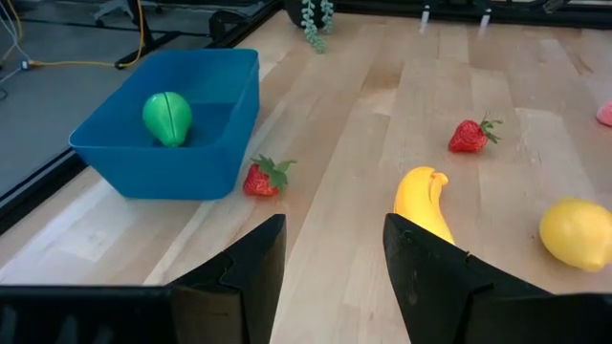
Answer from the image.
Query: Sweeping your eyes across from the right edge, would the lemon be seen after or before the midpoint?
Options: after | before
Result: before
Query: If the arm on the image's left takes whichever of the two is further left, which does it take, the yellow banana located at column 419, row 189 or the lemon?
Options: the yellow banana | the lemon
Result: the yellow banana
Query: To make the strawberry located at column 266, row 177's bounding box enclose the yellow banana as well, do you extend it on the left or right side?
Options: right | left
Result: right
